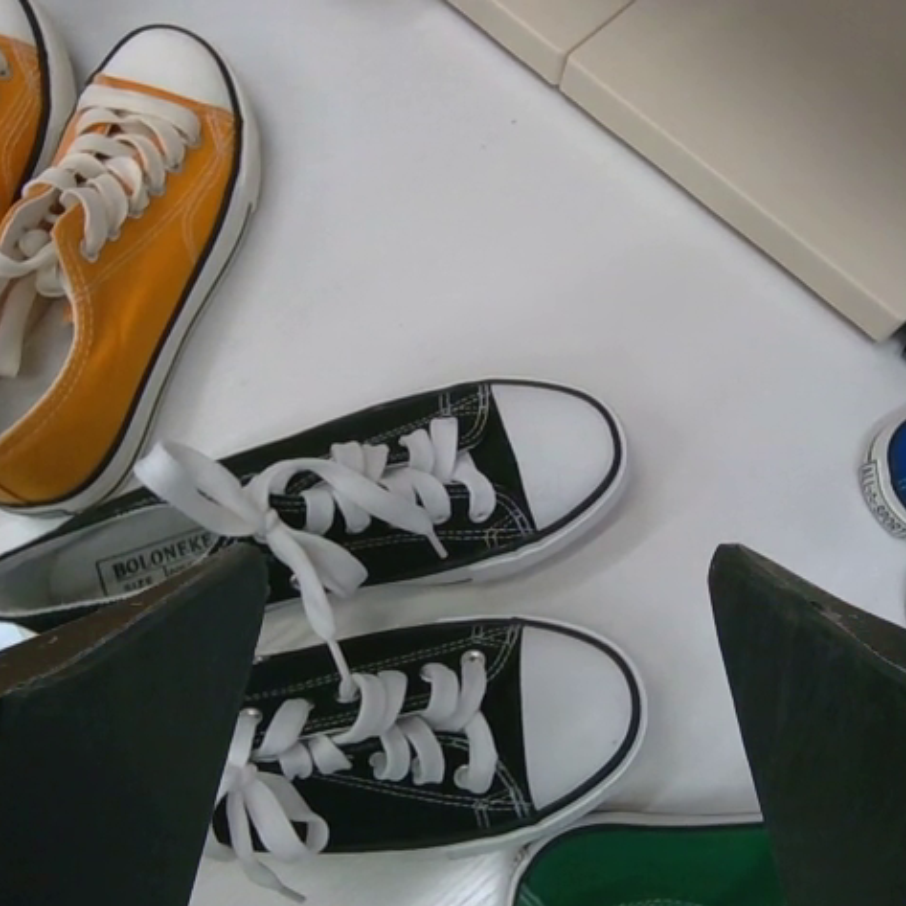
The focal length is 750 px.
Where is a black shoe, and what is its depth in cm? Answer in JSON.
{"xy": [472, 736], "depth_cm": 27.1}
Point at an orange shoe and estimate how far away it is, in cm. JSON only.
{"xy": [106, 263], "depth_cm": 30.5}
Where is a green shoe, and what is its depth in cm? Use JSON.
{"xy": [621, 866], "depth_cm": 27.2}
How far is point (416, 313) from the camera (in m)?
0.377
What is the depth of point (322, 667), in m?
0.277
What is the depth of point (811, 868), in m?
0.104
